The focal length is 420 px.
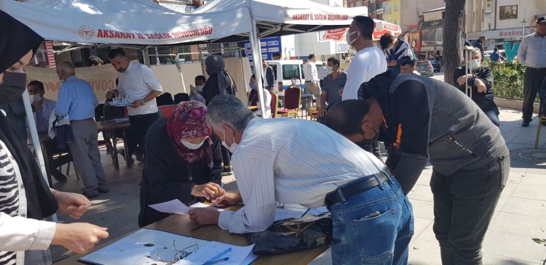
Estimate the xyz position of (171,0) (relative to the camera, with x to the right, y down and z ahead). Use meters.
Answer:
(-3.85, -5.02, 16.03)

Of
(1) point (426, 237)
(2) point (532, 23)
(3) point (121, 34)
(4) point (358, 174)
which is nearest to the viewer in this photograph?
(4) point (358, 174)

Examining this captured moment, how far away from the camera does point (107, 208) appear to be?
5121mm

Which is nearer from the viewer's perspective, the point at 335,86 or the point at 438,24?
the point at 335,86

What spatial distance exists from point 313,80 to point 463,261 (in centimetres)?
1024

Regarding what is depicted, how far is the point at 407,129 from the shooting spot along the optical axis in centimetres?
190

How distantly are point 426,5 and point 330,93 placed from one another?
6032cm

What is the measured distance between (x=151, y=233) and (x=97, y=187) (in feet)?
13.0

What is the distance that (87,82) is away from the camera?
17.9 ft

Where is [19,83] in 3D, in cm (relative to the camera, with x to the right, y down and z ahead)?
(-107, -21, 178)

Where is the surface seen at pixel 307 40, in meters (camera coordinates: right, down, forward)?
(2.02, -5.43, 24.77)

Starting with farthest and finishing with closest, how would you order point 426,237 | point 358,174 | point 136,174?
point 136,174
point 426,237
point 358,174

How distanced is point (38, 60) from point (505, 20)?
41.6 metres

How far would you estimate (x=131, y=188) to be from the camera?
19.4 feet

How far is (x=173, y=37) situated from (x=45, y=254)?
3.72m

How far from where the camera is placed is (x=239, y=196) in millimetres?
2547

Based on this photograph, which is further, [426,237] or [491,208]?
[426,237]

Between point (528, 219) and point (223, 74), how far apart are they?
167 inches

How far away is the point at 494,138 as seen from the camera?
219 centimetres

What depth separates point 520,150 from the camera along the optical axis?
245 inches

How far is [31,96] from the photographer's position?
6.26 metres

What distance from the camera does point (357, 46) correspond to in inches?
175

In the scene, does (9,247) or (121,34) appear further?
(121,34)
